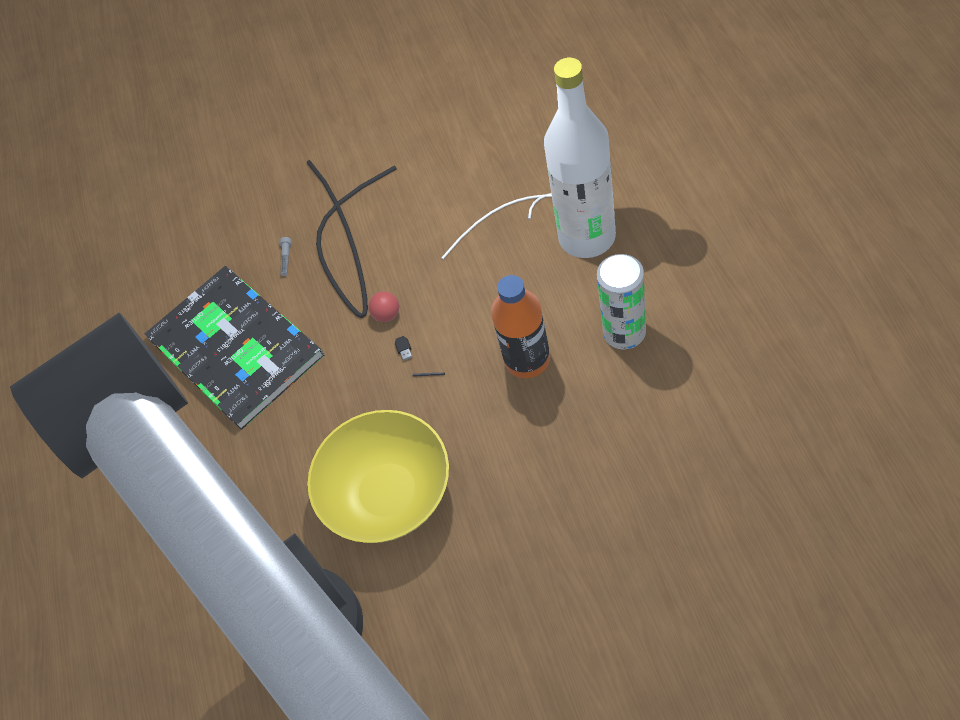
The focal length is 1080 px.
Work out how far the ball at (383, 306) is from the camera's viewpoint. Measure in feet.
4.5
the depth at the bowl at (378, 476)? Measure in feet.
4.2
How far off is the bolt at (285, 254) from whoever took this picture? Measure in feet.
4.8
What's the distance from my viewpoint to the spot at pixel (841, 584)? Measure in feet.
3.7
Which one is more in the foreground, the spot at pixel (389, 483) or the spot at pixel (506, 188)?
spot at pixel (389, 483)
At what distance from the camera does the spot at pixel (400, 349) appear? Measure in feet.
4.5
